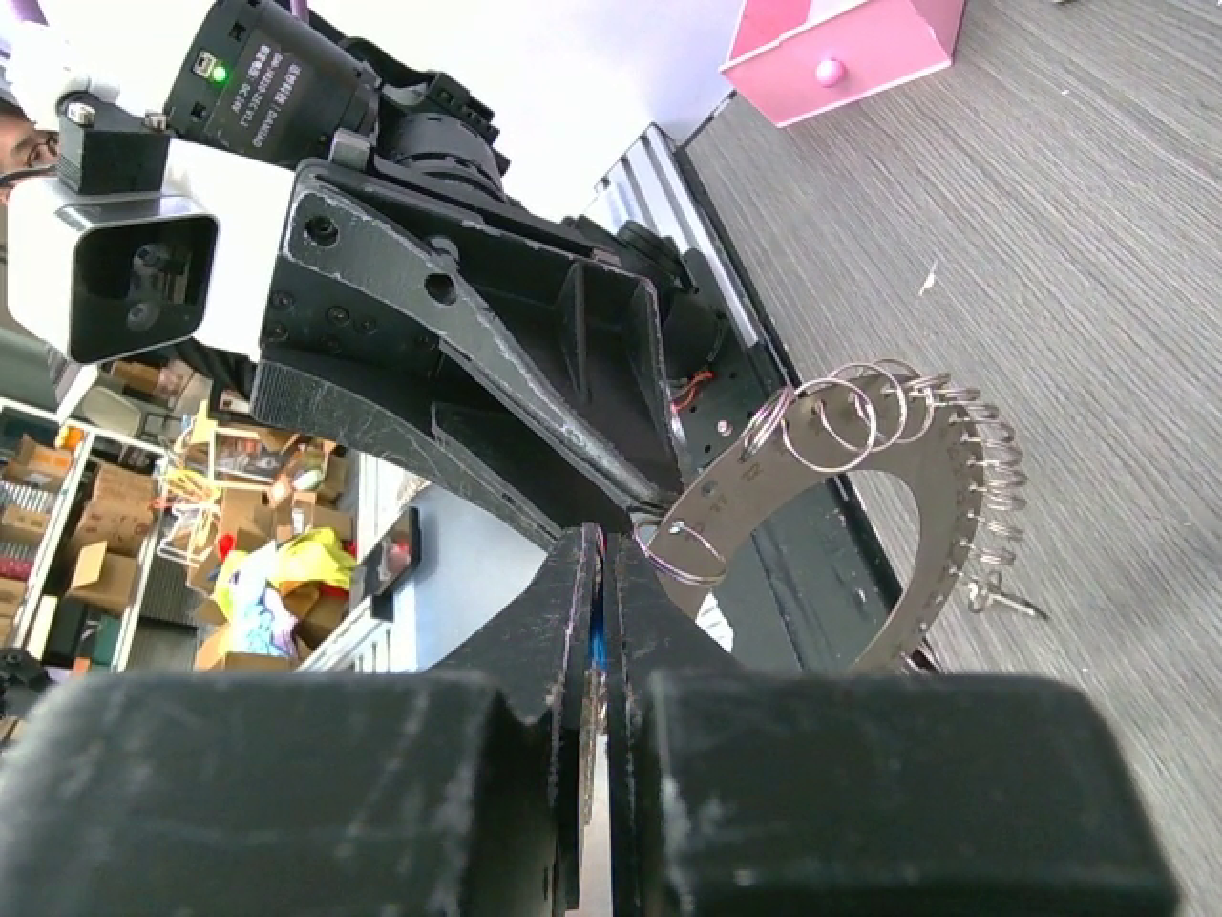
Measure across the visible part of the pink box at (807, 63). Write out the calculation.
True size ~ 15.5 cm
Edge pixels: (726, 63), (949, 63)
Size in pixels = 949 - 726 = 223 px
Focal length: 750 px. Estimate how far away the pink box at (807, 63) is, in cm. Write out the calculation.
Distance = focal length * true size / size in pixels = 750 * 15.5 / 223 = 52.1 cm
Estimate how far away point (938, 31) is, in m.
0.48
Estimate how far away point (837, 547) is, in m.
0.44
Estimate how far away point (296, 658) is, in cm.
255.3
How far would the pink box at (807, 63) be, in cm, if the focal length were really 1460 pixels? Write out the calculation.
Distance = focal length * true size / size in pixels = 1460 * 15.5 / 223 = 101.5 cm
